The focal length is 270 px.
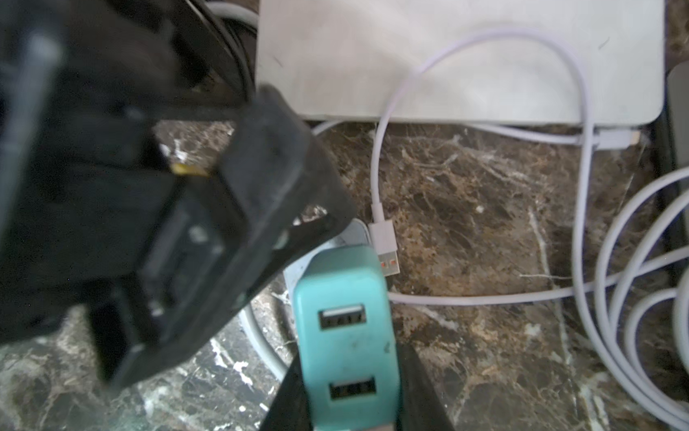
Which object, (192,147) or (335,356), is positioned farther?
(192,147)

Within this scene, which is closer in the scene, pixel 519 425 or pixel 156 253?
pixel 156 253

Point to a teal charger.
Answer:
(349, 342)

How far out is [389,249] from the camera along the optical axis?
150 mm

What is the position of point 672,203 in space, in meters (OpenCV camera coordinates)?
(0.157, -0.006, 0.125)

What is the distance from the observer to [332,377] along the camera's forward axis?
0.072 meters

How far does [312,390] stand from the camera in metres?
0.072

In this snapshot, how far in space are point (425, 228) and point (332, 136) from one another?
0.242ft

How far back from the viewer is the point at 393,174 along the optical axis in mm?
158

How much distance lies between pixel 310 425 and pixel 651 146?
21.0 cm

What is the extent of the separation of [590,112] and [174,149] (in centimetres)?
23.4

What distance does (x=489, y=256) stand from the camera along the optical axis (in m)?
0.153

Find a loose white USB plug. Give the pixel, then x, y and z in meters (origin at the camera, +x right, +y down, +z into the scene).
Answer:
[384, 246], at (0.022, 0.015, 0.150)

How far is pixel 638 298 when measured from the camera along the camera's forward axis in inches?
5.70

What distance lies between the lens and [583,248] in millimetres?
148

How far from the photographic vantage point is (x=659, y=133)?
13.7 cm

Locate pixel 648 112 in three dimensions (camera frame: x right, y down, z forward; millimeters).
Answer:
(155, -49, 132)

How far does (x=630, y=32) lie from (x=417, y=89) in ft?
0.367

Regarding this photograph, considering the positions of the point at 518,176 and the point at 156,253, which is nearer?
the point at 156,253
